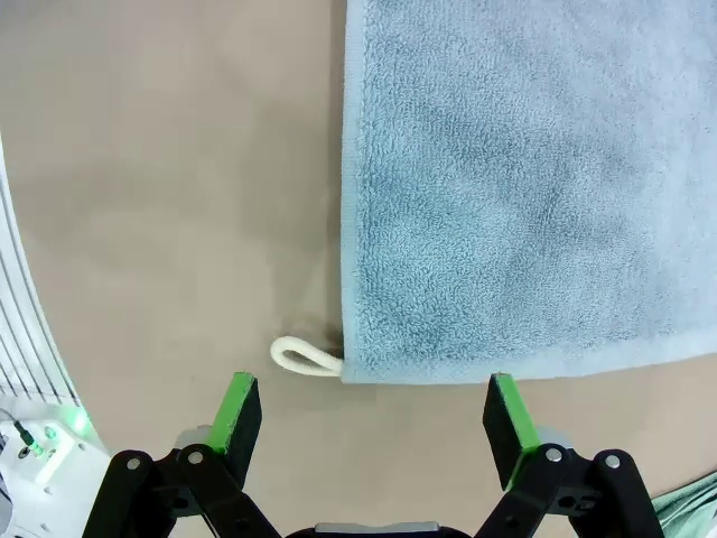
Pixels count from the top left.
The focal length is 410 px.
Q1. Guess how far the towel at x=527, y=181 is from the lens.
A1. approximately 5.6 in

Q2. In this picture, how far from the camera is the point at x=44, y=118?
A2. approximately 4.9 in

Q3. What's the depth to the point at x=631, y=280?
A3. approximately 6.4 in

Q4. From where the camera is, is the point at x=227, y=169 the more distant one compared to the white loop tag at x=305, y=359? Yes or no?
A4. no

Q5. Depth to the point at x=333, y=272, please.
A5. approximately 6.2 in

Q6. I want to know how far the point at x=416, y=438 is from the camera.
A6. approximately 7.8 in

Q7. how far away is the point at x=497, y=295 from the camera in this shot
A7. approximately 6.4 in

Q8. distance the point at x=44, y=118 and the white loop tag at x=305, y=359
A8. approximately 6.2 in

